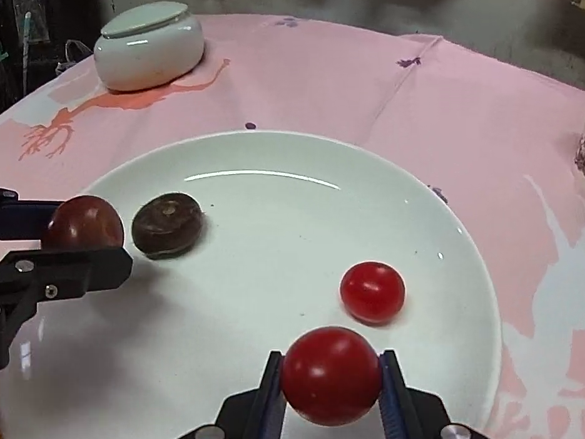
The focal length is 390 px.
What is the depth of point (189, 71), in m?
0.39
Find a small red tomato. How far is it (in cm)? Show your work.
Position in the image: (372, 292)
Edges: (342, 277), (402, 308)
Size in the image = √((402 - 342)² + (308 - 277)²) = 68 px
Real size ≈ 3.2 cm
Distance from the camera = focal length × real size / size in the image = 390 × 3.2 / 68 = 18.4 cm
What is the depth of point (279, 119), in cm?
31.4
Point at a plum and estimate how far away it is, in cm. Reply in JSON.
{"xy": [84, 225], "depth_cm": 13.1}
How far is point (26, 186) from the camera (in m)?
0.26
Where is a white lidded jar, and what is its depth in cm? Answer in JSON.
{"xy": [150, 45], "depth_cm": 33.2}
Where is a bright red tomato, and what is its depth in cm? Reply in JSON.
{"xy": [333, 375], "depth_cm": 10.0}
